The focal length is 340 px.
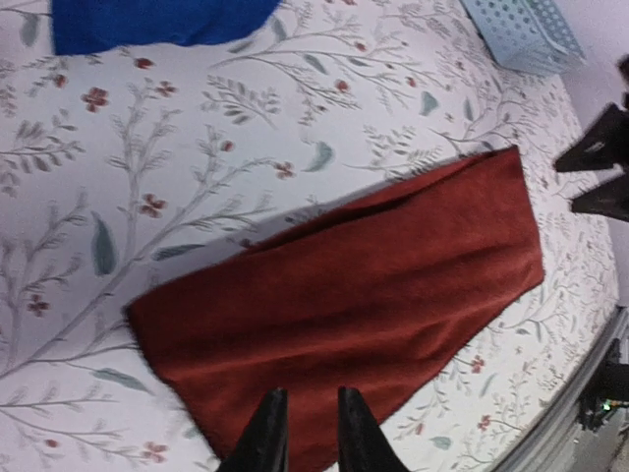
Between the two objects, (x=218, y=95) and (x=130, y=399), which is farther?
(x=218, y=95)

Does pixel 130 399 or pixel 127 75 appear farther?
pixel 127 75

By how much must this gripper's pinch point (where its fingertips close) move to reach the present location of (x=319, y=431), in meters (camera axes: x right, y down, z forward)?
(0.005, 0.069, 0.085)

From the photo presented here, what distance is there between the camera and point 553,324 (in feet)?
1.034

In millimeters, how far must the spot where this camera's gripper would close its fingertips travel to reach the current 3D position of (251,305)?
86

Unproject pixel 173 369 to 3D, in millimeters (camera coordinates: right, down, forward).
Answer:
(-70, 70, 150)

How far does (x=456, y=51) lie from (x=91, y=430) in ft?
1.506

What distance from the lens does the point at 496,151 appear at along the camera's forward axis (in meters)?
0.294

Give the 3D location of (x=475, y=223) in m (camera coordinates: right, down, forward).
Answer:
(0.136, -0.007, 0.255)

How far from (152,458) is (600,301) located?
0.617 metres

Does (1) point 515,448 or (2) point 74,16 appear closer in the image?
(2) point 74,16

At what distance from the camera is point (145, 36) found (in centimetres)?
16.3

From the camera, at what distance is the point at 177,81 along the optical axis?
0.612 feet

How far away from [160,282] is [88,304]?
43 millimetres

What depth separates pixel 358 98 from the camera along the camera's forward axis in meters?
0.241

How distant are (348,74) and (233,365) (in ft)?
0.722

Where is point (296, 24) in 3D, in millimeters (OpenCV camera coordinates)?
(-12, -164, 231)

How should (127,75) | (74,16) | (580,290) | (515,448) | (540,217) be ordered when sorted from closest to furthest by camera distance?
1. (74,16)
2. (127,75)
3. (515,448)
4. (540,217)
5. (580,290)

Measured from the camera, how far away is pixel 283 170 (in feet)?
0.678

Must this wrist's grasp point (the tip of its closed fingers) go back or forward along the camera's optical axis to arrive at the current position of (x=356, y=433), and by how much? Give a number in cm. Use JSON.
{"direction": "back", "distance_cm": 2.6}

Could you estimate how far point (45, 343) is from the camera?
0.438ft

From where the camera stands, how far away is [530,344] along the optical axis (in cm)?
28.9

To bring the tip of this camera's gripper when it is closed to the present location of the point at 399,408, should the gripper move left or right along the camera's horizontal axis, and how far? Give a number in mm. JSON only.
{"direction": "right", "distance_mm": 62}

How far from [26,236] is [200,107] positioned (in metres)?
0.130

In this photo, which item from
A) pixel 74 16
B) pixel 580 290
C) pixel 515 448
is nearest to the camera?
pixel 74 16

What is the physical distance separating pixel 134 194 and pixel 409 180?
18.6 centimetres

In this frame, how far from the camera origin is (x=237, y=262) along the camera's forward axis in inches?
6.91
